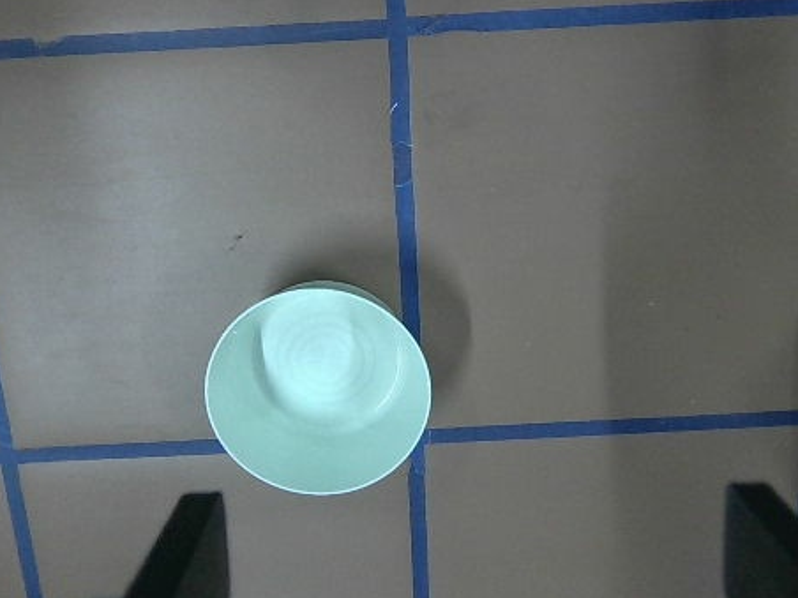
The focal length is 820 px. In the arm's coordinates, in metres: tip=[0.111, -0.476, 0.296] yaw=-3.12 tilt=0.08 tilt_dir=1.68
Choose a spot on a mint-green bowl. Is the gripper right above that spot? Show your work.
Mint-green bowl: pixel (318, 378)
Where the gripper would land: (428, 215)
Error right in the image ≈ -0.066 m
Error up in the image ≈ -0.095 m
Image right, in the arm's axes = (cos(yaw), sin(yaw)) = (cos(-3.12), sin(-3.12)) = (-1.000, -0.022)
Image up, in the arm's axes = (-sin(yaw), cos(yaw)) = (0.022, -1.000)
Move = error right * image right + error up * image up = -0.066 * (-1.000, -0.022) + (-0.095) * (0.022, -1.000) = (0.064, 0.096) m
Target = tip + move = (0.111, -0.476) + (0.064, 0.096) = (0.175, -0.380) m
Length of the move = sqrt(0.064^2 + 0.096^2) = 0.115 m
Lined up (within 0.02 m)? 0.115 >= 0.02, so no
